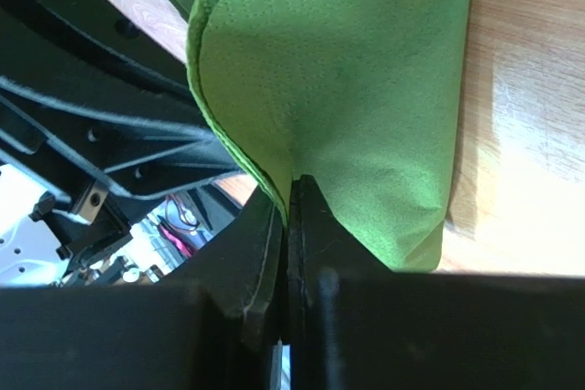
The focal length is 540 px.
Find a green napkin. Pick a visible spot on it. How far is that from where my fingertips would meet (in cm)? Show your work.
Where the fingertips would meet: at (284, 181), depth: about 14.9 cm
Green napkin: at (329, 15), depth: about 10.9 cm
Forward = object depth - fingertip depth = 10.9 - 14.9 = -4.0 cm
Right of the fingertips: about 0.9 cm
Down from the fingertips: about -3.8 cm
Total distance = sqrt(forward^2 + right^2 + down^2) = sqrt((-4.0)^2 + 0.9^2 + (-3.8)^2) = 5.6 cm
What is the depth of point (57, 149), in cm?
20.6
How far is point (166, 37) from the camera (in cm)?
31.1
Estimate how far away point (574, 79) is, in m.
0.109
